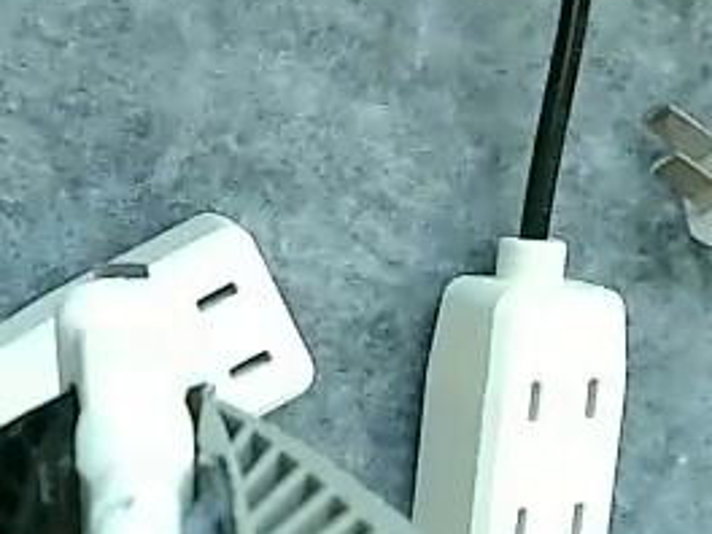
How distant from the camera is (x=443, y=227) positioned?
231mm

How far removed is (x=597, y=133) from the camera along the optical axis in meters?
0.243

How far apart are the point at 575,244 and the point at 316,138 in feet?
0.187

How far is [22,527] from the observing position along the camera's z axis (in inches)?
4.29

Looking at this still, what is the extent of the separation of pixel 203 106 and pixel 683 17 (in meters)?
0.100

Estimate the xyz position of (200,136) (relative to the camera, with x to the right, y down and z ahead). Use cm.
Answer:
(-2.7, -2.3, 21.0)

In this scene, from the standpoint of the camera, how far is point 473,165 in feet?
0.764

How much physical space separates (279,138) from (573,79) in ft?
0.174

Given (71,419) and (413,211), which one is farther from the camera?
(413,211)

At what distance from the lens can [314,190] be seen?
0.219m

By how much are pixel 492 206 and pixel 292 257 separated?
0.041 m

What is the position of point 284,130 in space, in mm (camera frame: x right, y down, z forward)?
(-13, -24, 216)

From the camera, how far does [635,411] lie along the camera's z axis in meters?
0.250

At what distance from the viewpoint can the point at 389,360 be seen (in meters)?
0.228

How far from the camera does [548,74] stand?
0.225m

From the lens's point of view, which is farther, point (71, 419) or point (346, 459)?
point (346, 459)

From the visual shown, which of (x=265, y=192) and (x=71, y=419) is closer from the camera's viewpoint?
(x=71, y=419)

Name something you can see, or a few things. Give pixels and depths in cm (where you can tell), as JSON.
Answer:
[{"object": "white two-prong plug", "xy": [125, 476], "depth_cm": 12.2}, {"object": "white outlet block", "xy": [187, 314]}]
